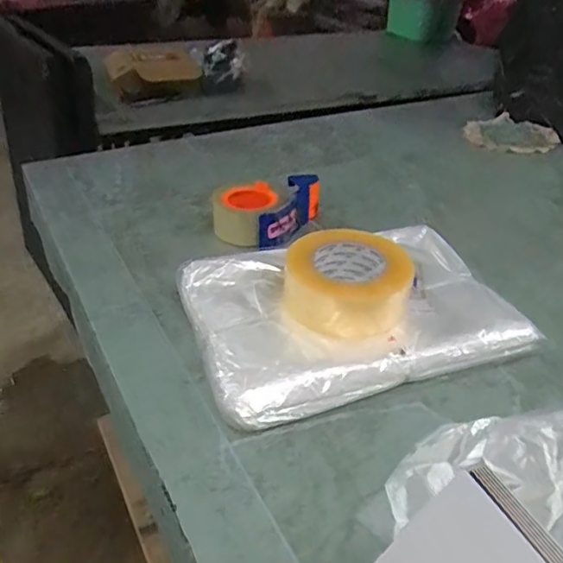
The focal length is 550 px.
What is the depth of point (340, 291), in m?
0.560
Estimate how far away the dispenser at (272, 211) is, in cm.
78.4
